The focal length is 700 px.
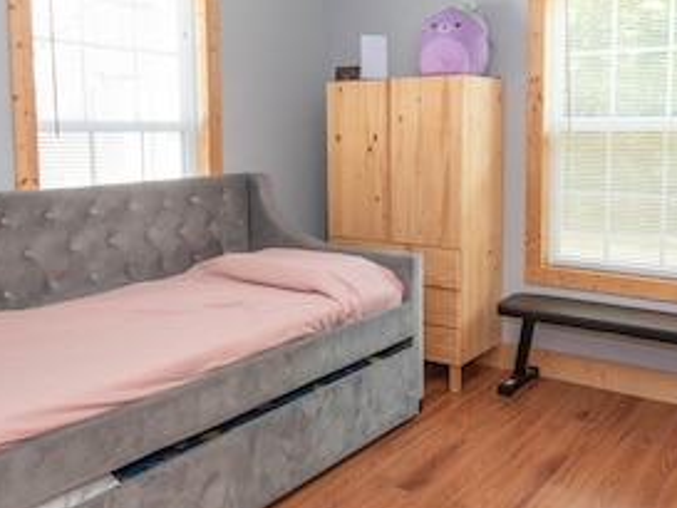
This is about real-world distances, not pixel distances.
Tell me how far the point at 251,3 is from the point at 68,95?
118 centimetres

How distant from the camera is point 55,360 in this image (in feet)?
6.87

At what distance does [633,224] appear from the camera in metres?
3.34

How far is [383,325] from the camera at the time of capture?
2995 millimetres

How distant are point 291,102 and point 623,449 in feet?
8.08

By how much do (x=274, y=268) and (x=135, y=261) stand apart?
2.06 ft

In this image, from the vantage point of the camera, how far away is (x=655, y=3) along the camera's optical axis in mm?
3059

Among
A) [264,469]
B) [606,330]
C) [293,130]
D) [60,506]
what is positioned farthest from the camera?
[293,130]

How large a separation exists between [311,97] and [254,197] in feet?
2.82

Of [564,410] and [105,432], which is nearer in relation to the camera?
[105,432]

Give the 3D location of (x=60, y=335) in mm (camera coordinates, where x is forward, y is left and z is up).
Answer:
(2328, 874, -243)

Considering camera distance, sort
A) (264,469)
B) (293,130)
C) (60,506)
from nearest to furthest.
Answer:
(60,506)
(264,469)
(293,130)

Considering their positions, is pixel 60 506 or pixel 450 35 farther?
pixel 450 35

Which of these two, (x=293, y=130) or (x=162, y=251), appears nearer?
(x=162, y=251)

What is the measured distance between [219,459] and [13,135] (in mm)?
1503

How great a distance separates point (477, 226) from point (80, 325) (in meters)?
1.91

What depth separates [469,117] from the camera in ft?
10.9

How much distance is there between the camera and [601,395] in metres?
3.46

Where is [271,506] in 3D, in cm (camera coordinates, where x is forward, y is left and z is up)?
(255, 22, -85)

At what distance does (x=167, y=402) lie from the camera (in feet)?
6.91

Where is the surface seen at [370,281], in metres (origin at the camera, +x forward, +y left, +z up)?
(3.00, -0.15, -0.10)

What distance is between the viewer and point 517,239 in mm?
3682

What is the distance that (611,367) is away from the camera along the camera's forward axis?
3481 mm
